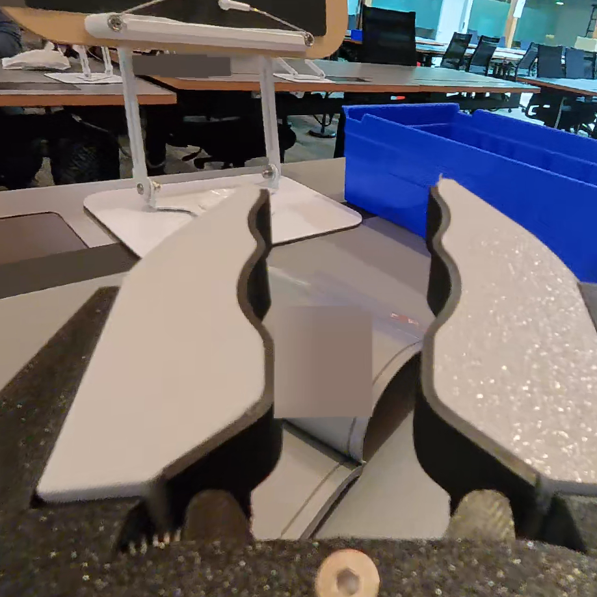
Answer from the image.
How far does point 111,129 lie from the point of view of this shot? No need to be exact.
The depth at point 111,129 is 159 centimetres.
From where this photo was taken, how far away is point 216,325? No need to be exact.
Point 216,325 has a depth from the camera of 9 centimetres.
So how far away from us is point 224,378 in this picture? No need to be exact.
The camera sees point 224,378 at a depth of 8 centimetres.
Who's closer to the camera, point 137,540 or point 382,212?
Of point 382,212 and point 137,540, the one nearer the lens is point 137,540.
